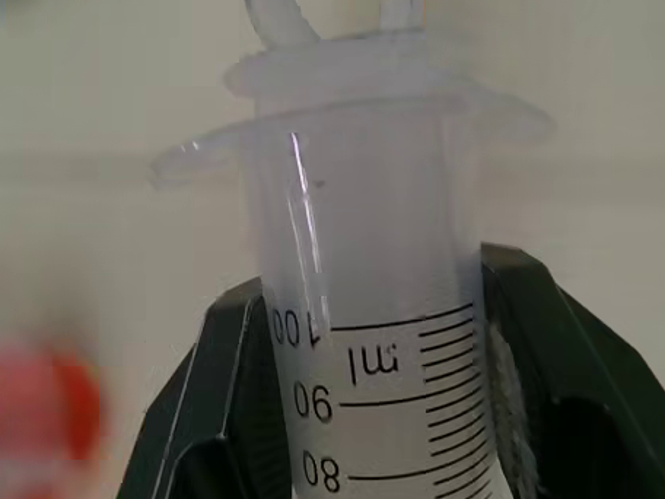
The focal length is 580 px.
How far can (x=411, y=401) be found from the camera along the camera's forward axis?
76 millimetres

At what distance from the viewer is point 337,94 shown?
2.98 inches

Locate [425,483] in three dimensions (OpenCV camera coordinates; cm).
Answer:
(1.3, 3.2, 7.9)

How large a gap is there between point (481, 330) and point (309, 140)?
35mm

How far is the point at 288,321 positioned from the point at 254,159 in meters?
0.02

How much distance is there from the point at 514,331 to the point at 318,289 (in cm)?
2.5

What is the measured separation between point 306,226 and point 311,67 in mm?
21

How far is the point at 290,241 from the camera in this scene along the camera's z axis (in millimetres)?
77

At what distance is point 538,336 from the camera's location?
0.07 m

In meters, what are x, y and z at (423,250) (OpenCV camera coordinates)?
(0.012, 0.000, 0.076)

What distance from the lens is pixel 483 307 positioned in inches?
3.22

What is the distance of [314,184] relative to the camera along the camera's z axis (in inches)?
2.93

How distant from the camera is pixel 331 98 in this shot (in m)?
0.08

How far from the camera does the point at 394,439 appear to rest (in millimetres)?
77

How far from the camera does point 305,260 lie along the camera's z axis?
2.99 inches

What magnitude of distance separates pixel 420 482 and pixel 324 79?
0.183ft

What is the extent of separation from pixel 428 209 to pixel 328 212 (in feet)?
0.04

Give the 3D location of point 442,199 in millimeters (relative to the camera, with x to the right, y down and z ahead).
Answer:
(15, -7, 77)
